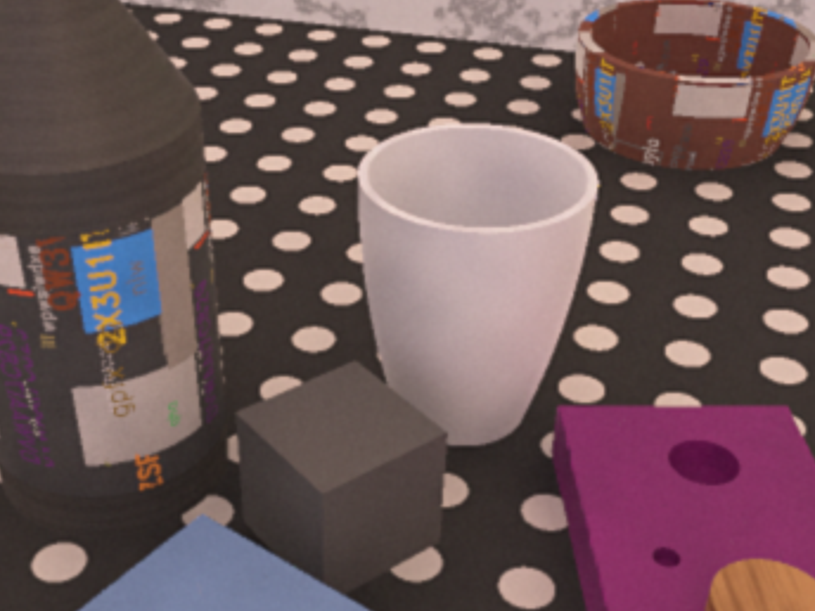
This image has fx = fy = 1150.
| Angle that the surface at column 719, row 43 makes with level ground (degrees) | 83 deg |
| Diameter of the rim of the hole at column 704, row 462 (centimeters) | 1.9cm |
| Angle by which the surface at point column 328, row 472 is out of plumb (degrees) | 90 deg |
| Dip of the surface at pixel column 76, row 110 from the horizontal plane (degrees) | 56 deg |
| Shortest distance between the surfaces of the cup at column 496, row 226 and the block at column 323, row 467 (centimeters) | 1.6cm |
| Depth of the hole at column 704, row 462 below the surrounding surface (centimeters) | 0.8cm |
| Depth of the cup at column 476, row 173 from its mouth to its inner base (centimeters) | 7.4cm |
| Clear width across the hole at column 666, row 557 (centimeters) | 0.7cm |
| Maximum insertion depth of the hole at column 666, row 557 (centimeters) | 0.4cm |
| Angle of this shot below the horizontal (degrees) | 33 deg |
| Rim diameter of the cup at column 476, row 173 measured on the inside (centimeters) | 6.0cm |
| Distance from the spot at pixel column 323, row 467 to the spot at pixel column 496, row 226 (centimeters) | 11.4cm |
